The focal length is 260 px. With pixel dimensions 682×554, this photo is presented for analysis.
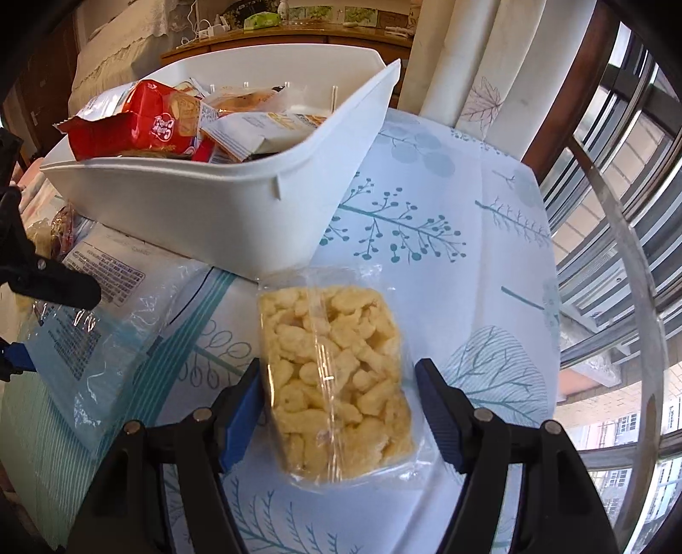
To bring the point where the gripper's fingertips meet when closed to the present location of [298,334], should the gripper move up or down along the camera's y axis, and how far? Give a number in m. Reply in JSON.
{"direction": "up", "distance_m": 0.020}

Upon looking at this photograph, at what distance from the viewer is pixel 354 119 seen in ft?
0.365

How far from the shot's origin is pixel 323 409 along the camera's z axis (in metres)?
0.090

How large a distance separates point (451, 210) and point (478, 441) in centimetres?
17.1

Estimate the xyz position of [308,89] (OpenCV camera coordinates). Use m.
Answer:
(-0.037, -0.229, 0.226)

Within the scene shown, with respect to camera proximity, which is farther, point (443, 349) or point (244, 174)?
point (443, 349)

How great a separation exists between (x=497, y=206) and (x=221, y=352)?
241 millimetres

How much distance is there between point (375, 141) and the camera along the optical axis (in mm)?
223

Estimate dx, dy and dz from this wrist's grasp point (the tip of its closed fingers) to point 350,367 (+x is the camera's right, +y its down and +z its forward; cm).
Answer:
(0.2, -0.8, -3.1)

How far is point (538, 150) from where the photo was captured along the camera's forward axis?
1.008ft

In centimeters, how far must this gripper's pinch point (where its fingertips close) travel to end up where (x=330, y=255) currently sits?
6.6

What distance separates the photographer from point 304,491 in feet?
0.318

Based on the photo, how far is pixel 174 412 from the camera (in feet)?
0.350

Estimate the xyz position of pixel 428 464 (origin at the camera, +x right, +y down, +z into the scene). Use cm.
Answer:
(4.4, 8.6, 10.5)

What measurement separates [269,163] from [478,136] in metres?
0.315

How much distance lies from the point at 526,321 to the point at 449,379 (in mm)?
75

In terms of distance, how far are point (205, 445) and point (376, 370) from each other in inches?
2.69

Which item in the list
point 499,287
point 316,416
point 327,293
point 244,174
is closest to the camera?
point 244,174

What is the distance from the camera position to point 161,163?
0.065 m

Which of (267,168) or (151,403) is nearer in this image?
(267,168)

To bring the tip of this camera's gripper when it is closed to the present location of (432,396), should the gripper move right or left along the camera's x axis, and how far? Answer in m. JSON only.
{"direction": "right", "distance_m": 0.034}

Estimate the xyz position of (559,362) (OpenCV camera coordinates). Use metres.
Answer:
(0.154, 0.048, 0.132)

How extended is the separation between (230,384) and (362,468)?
0.076 metres

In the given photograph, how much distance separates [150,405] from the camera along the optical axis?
0.347 ft

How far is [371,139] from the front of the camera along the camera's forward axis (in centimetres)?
20.2

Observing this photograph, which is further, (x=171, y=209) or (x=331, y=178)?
(x=331, y=178)

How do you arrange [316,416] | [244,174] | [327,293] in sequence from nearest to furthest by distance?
[244,174] → [316,416] → [327,293]
